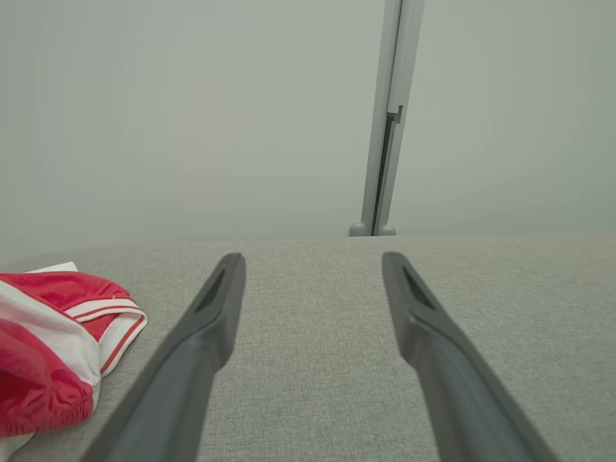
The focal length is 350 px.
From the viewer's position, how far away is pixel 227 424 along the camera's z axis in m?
0.218

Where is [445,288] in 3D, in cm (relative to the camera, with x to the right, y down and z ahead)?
(14.2, 6.0, 35.1)

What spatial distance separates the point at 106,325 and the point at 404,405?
22.9 centimetres

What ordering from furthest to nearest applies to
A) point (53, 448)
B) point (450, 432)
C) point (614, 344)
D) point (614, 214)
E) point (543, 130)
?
1. point (614, 214)
2. point (543, 130)
3. point (614, 344)
4. point (53, 448)
5. point (450, 432)

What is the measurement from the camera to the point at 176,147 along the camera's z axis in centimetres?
69.9

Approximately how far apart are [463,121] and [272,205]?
44.1 cm

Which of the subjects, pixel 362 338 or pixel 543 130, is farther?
pixel 543 130

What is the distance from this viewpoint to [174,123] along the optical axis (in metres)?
0.677

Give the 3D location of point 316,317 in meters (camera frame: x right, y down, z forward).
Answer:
(0.008, 0.078, 0.309)

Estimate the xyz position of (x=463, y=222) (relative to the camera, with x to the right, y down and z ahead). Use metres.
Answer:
(0.375, -0.020, 0.818)

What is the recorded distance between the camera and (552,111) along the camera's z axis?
2.314 ft

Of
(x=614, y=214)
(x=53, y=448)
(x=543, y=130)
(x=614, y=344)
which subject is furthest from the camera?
(x=614, y=214)

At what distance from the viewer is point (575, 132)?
28.70 inches

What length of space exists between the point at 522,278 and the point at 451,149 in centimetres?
43.1

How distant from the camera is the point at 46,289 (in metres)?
0.269

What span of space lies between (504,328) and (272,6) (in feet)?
2.010

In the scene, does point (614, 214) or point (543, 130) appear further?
point (614, 214)

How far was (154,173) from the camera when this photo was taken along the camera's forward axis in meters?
0.717

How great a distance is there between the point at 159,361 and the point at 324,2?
2.260 feet

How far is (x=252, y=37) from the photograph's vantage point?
2.044ft

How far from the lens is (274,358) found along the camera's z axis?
267 millimetres

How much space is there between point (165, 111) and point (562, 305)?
69.1 cm

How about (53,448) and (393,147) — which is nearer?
(53,448)
